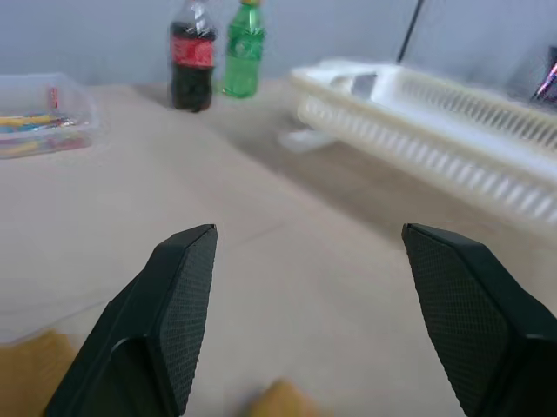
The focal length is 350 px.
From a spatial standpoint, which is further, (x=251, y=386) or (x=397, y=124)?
(x=397, y=124)

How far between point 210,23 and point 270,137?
16.2cm

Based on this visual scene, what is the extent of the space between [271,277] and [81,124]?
0.285 m

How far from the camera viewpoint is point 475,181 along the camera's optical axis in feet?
0.903

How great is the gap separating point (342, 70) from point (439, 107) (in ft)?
0.563

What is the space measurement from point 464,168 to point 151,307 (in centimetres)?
27.8

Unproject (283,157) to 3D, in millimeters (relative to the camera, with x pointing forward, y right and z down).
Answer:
(406, 4, -62)

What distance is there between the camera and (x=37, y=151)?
1.083ft

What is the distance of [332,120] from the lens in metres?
0.354

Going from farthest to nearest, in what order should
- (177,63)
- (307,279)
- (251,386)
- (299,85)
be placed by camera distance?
(177,63)
(299,85)
(307,279)
(251,386)

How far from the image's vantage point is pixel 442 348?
0.077m

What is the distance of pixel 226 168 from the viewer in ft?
1.196

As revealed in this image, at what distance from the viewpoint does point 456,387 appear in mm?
72

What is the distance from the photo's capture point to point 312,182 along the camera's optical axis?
1.201 feet

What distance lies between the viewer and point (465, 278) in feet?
0.229

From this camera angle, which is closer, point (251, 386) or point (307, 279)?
point (251, 386)

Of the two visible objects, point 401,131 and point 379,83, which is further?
point 379,83

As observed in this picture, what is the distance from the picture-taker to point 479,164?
26.2 cm

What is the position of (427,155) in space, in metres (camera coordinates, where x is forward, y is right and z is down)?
(0.293, 0.127, -0.047)

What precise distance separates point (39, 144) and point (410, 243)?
1.204 ft

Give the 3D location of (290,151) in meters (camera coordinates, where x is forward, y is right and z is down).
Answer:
(0.424, 0.013, -0.072)

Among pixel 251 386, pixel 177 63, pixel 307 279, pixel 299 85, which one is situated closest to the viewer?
pixel 251 386

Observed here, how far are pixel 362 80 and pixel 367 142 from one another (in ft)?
0.533
